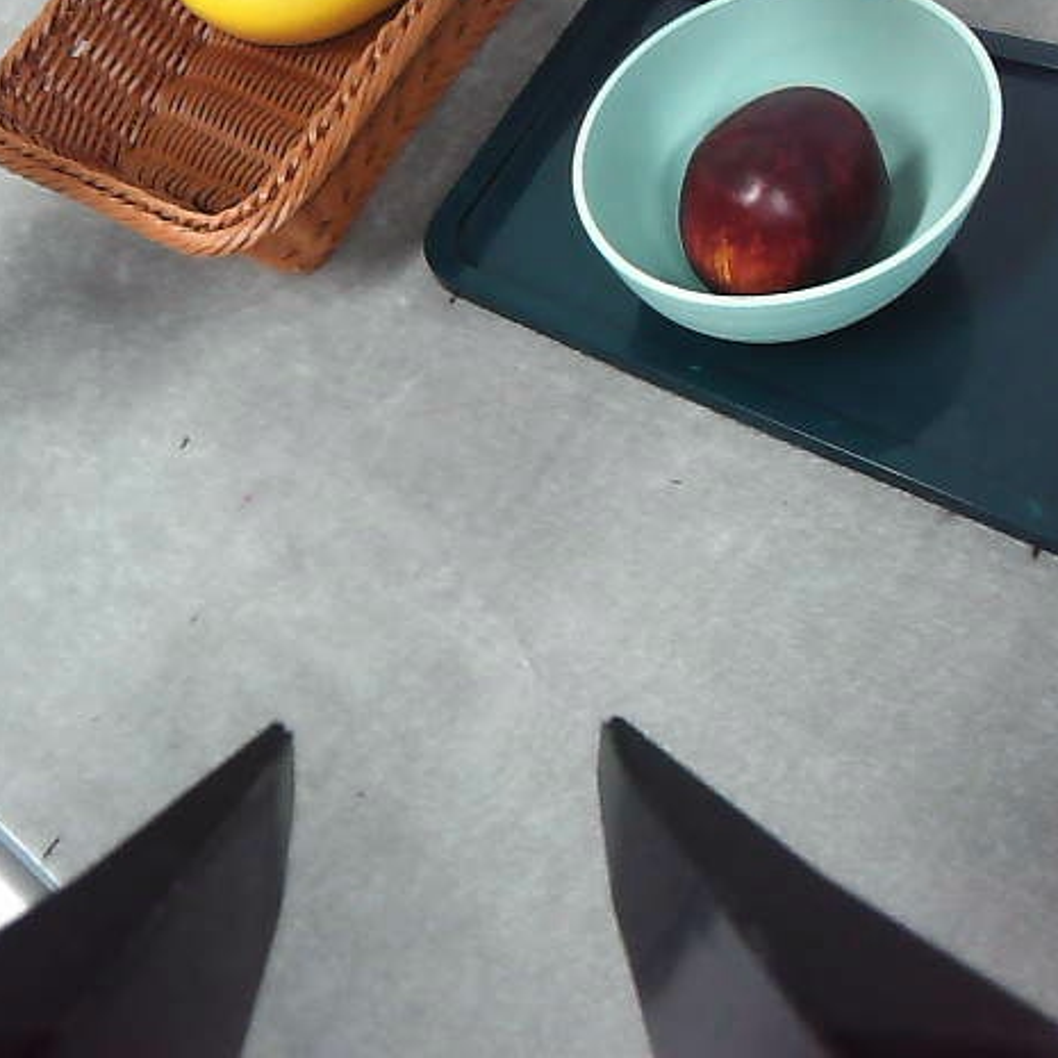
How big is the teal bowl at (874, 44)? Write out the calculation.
Actual span ≈ 12.0 cm
Edges: (628, 286), (955, 18)
Span in pixels = √((955 − 628)² + (286 − 18)²) = 423 px
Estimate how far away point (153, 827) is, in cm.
9.5
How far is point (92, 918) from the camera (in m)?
0.080
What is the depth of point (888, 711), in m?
0.287
